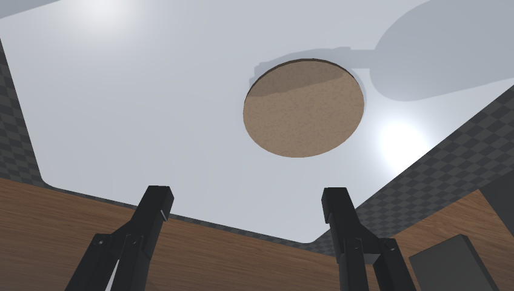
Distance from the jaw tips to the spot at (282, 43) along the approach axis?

Approximately 7.9 centimetres.

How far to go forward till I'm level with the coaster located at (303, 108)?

Approximately 7.5 centimetres.

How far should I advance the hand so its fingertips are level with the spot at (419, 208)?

Approximately 8.0 centimetres.

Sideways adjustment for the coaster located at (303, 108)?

Right: 3.8 centimetres.

